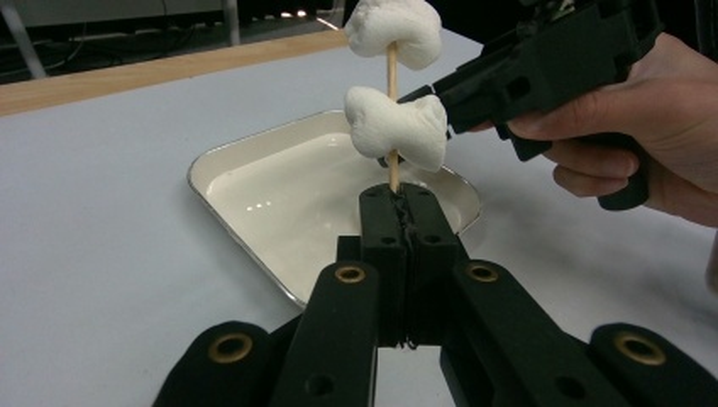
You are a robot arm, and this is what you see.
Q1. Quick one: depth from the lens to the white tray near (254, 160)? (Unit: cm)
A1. 26.9 cm.

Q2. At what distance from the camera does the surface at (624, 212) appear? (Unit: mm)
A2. 288 mm.

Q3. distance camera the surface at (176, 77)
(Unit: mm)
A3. 385 mm.

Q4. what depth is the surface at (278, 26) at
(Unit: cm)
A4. 217.8 cm.

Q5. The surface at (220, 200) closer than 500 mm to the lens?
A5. Yes.

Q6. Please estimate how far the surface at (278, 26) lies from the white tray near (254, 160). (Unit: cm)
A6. 220.4 cm.

